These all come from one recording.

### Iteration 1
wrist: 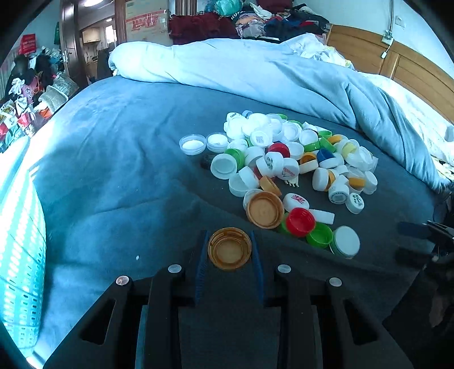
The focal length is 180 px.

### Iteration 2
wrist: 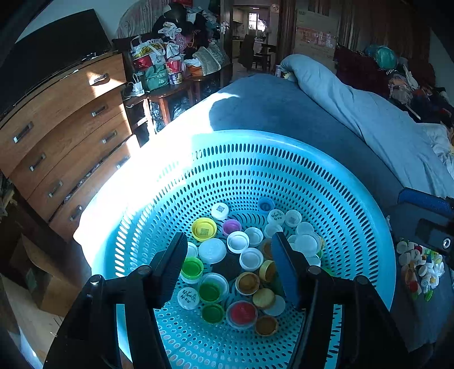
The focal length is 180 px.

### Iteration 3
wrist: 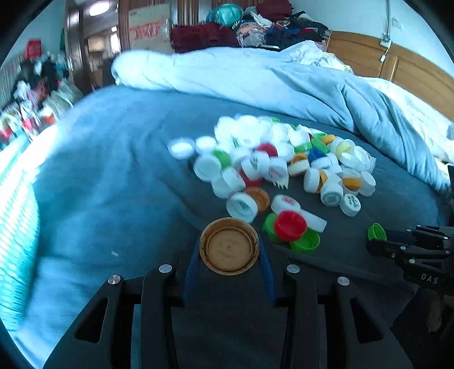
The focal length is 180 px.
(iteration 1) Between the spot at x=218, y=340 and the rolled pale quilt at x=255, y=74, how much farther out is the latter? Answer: 341 mm.
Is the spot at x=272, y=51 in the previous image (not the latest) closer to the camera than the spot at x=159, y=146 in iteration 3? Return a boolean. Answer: False
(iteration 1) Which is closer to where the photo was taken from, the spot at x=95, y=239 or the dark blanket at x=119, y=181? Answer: The spot at x=95, y=239.
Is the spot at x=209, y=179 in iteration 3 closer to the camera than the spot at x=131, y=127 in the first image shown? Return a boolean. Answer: True
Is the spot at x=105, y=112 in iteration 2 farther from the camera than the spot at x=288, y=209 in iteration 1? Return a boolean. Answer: True
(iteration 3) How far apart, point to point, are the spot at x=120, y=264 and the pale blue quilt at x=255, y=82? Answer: 534 mm.
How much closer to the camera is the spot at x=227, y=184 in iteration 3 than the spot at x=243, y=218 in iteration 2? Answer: 93 mm.
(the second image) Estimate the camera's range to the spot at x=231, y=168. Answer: 282 mm.
